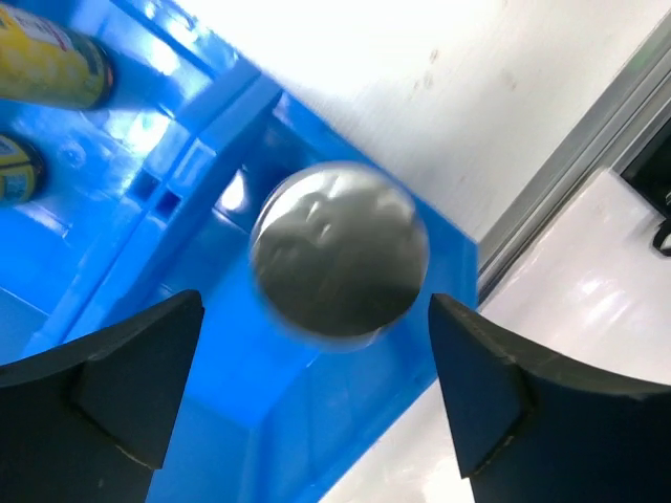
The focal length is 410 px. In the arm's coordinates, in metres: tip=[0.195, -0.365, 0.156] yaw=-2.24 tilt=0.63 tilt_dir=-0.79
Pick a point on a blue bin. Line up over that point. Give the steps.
Blue bin: at (164, 175)
Spot straight below the gripper: (312, 301)
Offset right in the image ≈ -0.058 m
Offset up in the image ≈ 0.044 m
Image right, in the arm's axes = (cos(yaw), sin(yaw)) = (cos(-2.24), sin(-2.24)) = (-0.620, -0.784)
Image up, in the arm's axes = (-sin(yaw), cos(yaw)) = (0.784, -0.620)
Move = offset right · image right + offset up · image up = -0.058 · (-0.620, -0.784) + 0.044 · (0.784, -0.620) = (0.070, 0.018) m
Goal = tip + move = (0.195, -0.365) + (0.070, 0.018) = (0.265, -0.347) m
Length of the move = √(0.070² + 0.018²) = 0.072 m
Lined up already (within 0.02 m)? 0.072 ≥ 0.02, so no
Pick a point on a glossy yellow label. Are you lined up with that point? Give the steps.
Glossy yellow label: at (52, 65)
Spot straight below the gripper: (312, 301)
Offset right in the image ≈ -0.117 m
Offset up in the image ≈ 0.091 m
Image right, in the arm's axes = (cos(yaw), sin(yaw)) = (cos(-2.24), sin(-2.24)) = (-0.620, -0.784)
Image up, in the arm's axes = (-sin(yaw), cos(yaw)) = (0.784, -0.620)
Move = offset right · image right + offset up · image up = -0.117 · (-0.620, -0.784) + 0.091 · (0.784, -0.620) = (0.144, 0.035) m
Goal = tip + move = (0.195, -0.365) + (0.144, 0.035) = (0.339, -0.330) m
Length of the move = √(0.144² + 0.035²) = 0.148 m
Lined up (within 0.02 m)? 0.148 ≥ 0.02, so no
